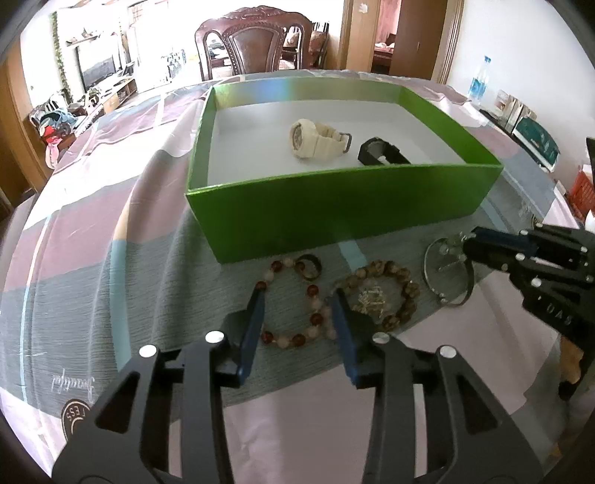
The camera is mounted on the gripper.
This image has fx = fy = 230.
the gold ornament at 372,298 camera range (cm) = 14
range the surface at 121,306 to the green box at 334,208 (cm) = 18
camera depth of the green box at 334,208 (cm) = 14
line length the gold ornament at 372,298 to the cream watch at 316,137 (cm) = 16
